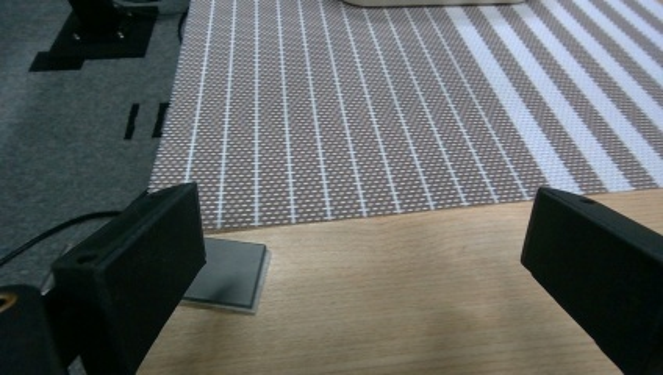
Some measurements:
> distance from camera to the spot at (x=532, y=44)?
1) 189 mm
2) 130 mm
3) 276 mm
1
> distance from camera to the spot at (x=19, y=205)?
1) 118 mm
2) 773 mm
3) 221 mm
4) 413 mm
2
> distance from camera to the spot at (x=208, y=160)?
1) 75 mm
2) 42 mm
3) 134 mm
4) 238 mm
3
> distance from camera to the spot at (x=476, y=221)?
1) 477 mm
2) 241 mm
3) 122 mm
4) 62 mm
3
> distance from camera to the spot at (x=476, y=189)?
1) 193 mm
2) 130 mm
2
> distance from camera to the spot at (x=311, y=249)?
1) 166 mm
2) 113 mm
2
